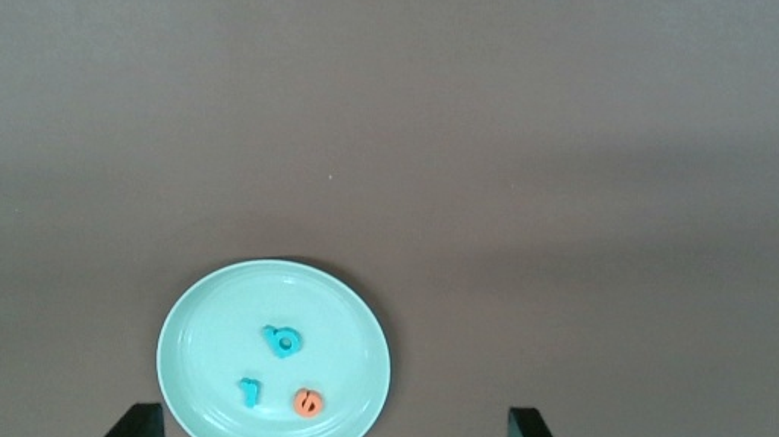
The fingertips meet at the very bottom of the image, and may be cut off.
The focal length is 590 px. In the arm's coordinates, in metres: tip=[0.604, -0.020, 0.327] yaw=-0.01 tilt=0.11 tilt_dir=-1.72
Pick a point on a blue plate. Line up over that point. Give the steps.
Blue plate: at (233, 375)
Spot straight below the gripper: (368, 192)
Error right in the picture ≈ -0.122 m
Error up in the picture ≈ -0.165 m
Picture right, in the arm's axes = (cos(yaw), sin(yaw)) = (cos(-0.01), sin(-0.01)) = (1.000, -0.010)
Picture up, in the arm's axes = (-sin(yaw), cos(yaw)) = (0.010, 1.000)
Move = error right · picture right + error up · picture up = -0.122 · (1.000, -0.010) + (-0.165) · (0.010, 1.000) = (-0.124, -0.164) m
New position = tip + move = (0.604, -0.020) + (-0.124, -0.164) = (0.480, -0.184) m
Distance to move = √((-0.124)² + (-0.164)²) = 0.206 m
Lined up before moving (within 0.02 m)? 0.206 ≥ 0.02, so no
